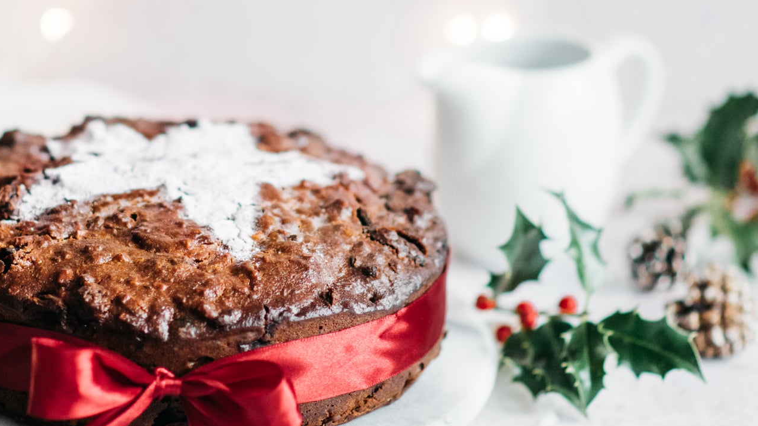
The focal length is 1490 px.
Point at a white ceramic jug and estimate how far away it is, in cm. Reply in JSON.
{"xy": [532, 132], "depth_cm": 74.4}
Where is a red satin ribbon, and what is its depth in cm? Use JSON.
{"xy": [211, 391], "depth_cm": 53.2}
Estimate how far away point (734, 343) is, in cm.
67.7
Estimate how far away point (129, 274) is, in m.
0.553
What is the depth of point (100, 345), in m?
0.537
